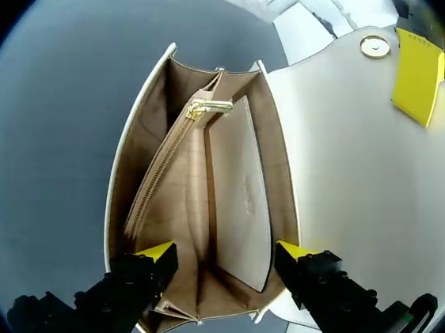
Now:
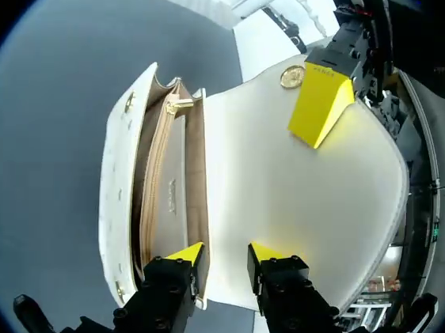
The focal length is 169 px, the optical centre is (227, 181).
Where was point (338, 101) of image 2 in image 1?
moved
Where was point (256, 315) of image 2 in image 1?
[289, 328]
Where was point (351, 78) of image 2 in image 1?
moved
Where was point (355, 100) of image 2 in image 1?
moved
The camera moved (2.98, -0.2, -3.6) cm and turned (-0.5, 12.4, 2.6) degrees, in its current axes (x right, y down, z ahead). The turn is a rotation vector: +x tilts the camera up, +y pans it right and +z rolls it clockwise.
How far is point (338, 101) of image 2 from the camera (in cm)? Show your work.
In image 1: it moved, so can't triangulate
Depth by eye ≈ 6.0 cm
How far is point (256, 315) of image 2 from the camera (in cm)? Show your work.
In image 1: (289, 328)
Lens distortion: too large to triangulate
Depth by eye ≈ 34.7 cm
